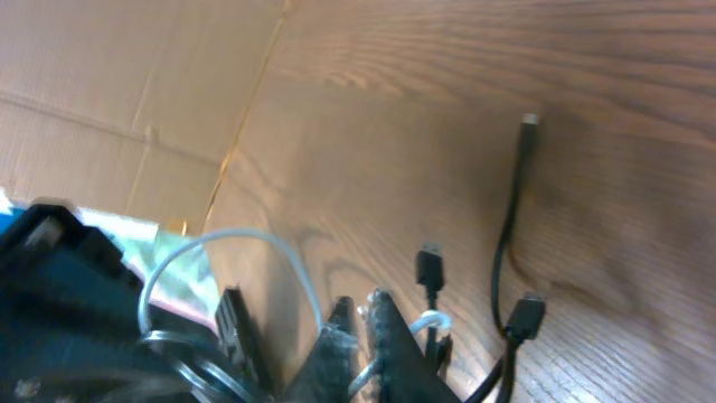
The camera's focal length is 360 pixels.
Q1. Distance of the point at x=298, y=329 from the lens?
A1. About 44.4 cm.

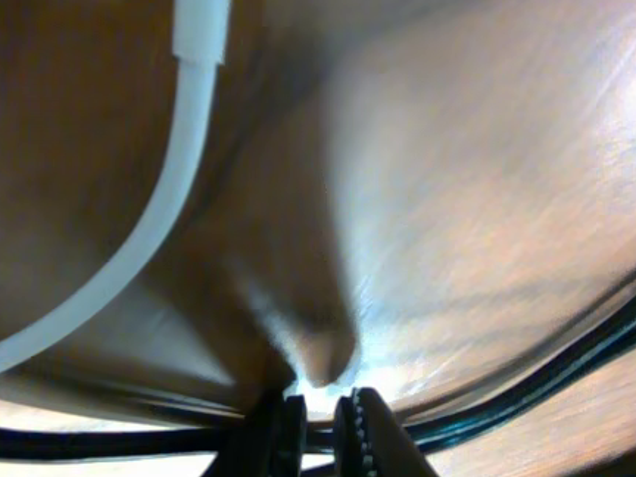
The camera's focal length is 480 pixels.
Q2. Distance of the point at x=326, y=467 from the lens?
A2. About 11.0 cm.

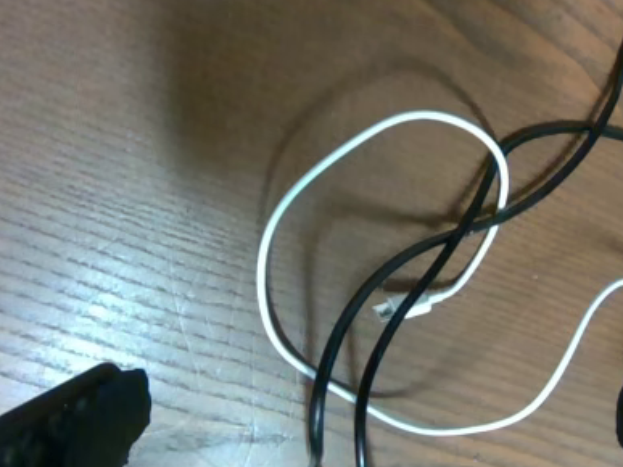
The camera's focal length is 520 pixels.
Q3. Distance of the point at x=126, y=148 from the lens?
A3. About 19.8 cm.

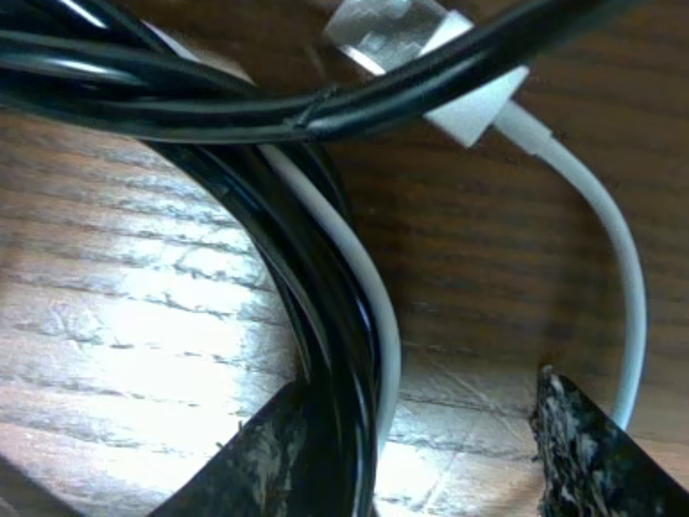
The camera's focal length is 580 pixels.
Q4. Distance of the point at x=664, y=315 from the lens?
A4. About 8.8 cm.

